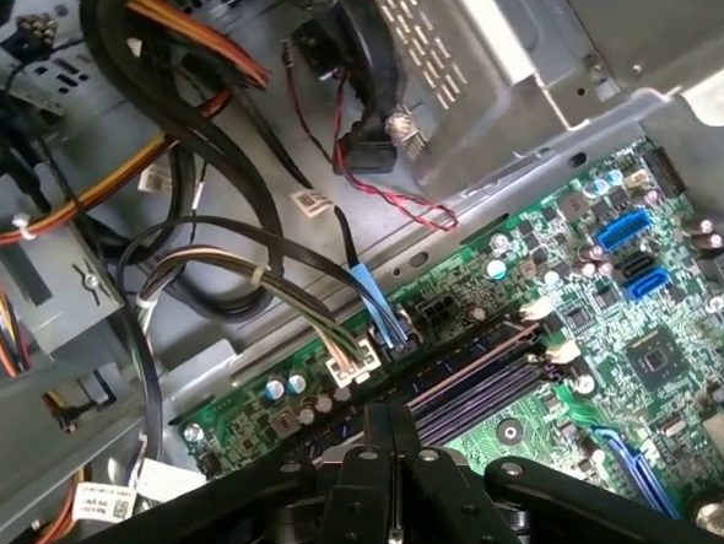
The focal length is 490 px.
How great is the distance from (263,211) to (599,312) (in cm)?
15.0

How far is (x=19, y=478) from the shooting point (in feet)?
0.418

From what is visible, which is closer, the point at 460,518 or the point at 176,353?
the point at 460,518

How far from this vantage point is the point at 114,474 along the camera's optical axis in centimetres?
21.3

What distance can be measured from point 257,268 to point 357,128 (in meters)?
0.057

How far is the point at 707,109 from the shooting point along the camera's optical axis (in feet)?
0.218

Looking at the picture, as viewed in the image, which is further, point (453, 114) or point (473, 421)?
point (473, 421)

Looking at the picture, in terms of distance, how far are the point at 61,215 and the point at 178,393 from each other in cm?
9.7

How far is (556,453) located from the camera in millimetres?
216

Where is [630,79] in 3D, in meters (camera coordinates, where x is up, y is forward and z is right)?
(0.083, 0.209, 0.116)

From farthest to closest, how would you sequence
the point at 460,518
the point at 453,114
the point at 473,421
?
the point at 473,421, the point at 453,114, the point at 460,518

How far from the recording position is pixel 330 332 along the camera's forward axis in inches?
6.49

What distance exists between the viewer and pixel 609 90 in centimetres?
21.8

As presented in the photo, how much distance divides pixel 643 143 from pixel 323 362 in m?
0.169

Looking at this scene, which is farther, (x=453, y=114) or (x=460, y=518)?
(x=453, y=114)

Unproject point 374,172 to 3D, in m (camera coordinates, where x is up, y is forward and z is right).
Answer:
(0.038, 0.185, 0.005)

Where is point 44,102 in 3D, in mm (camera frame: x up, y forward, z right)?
(71, 199, -133)

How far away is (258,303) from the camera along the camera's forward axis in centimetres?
21.4

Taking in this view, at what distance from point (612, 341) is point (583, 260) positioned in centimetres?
3.9

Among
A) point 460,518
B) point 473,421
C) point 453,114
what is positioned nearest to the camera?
point 460,518

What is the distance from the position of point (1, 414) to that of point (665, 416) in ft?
0.829

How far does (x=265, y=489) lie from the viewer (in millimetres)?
96

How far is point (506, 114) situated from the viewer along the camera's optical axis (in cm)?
9.5
